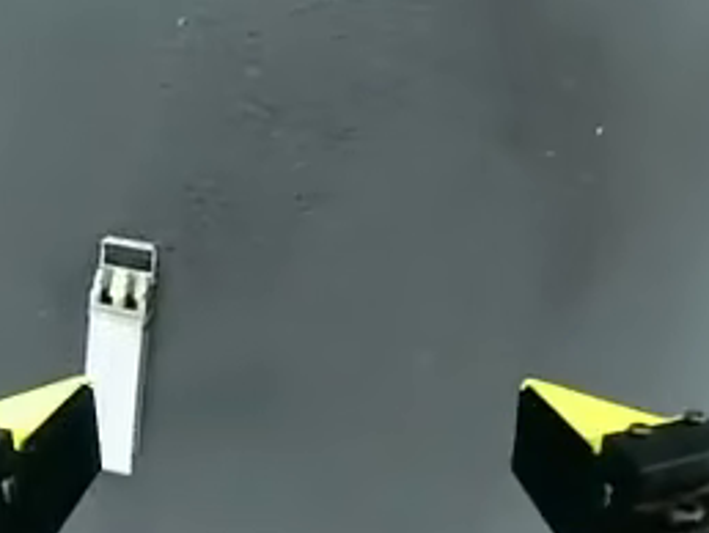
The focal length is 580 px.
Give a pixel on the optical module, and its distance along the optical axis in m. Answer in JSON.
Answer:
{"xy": [122, 342], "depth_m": 0.137}

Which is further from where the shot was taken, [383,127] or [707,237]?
[707,237]

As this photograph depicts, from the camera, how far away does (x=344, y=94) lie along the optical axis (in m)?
0.141

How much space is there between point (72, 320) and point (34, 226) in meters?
0.027

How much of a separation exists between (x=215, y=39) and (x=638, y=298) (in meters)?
0.144

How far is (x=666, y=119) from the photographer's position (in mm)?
156

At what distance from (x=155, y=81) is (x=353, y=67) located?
5.1 centimetres

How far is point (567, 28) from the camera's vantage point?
0.146 metres

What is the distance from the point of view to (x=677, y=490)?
0.233 feet

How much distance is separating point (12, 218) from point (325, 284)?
0.085 metres

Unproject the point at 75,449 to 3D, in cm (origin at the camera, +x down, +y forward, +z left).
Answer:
(4.0, 10.5, 5.6)

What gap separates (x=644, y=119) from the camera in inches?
6.08

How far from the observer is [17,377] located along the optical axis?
141 millimetres

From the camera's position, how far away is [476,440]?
16.4 centimetres

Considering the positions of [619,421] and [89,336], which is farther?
[89,336]

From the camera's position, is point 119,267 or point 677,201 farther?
point 677,201

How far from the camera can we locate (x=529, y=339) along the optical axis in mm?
160

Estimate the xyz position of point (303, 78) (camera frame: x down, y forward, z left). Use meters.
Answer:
(-0.047, 0.139, 0.012)
